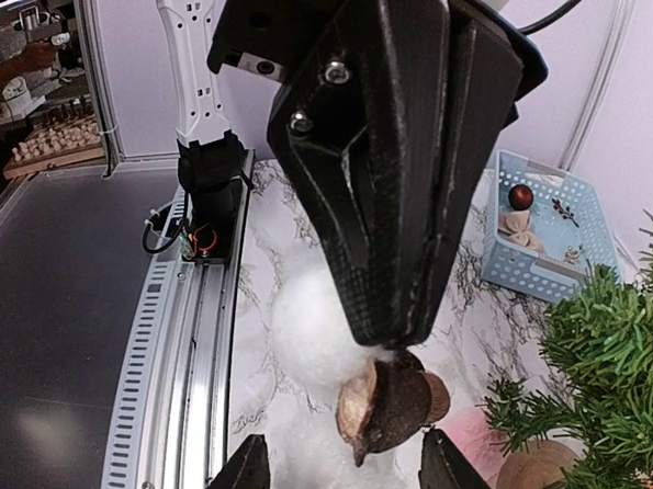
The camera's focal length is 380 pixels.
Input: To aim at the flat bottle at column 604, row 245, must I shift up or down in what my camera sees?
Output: Not in this picture.
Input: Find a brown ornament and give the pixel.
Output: column 384, row 411
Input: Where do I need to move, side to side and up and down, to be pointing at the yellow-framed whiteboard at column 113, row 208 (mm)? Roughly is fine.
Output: Not found.
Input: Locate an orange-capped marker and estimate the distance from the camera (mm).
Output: Orange-capped marker not found.
